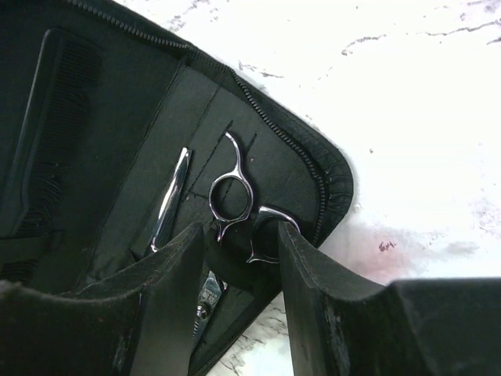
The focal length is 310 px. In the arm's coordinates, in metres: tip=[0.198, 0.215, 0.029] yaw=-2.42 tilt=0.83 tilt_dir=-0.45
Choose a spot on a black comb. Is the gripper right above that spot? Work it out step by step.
Black comb: pixel (55, 133)
Spot straight below the gripper: (248, 225)
Gap right in the picture ≈ -0.083 m
Gap up in the picture ≈ 0.048 m
Picture right, in the arm's axes = (cos(yaw), sin(yaw)) = (cos(-2.42), sin(-2.42)) = (-0.751, -0.661)
Picture up, in the arm's axes = (-sin(yaw), cos(yaw)) = (0.661, -0.751)
Move = gap right · picture right + gap up · picture up = -0.083 · (-0.751, -0.661) + 0.048 · (0.661, -0.751) = (0.094, 0.019) m
New position = tip + move = (0.198, 0.215) + (0.094, 0.019) = (0.292, 0.234) m
Distance to move = √(0.094² + 0.019²) = 0.096 m
Lined up (within 0.02 m)? 0.096 ≥ 0.02, so no
